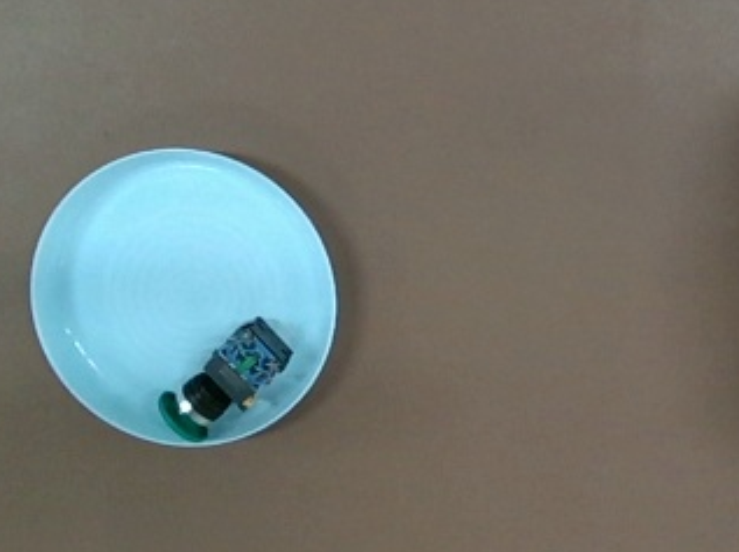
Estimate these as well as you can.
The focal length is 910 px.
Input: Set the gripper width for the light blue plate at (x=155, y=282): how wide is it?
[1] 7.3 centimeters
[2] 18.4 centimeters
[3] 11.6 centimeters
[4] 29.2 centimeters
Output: [2]
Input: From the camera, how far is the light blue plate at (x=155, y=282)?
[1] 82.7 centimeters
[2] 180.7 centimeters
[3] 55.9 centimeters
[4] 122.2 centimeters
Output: [3]
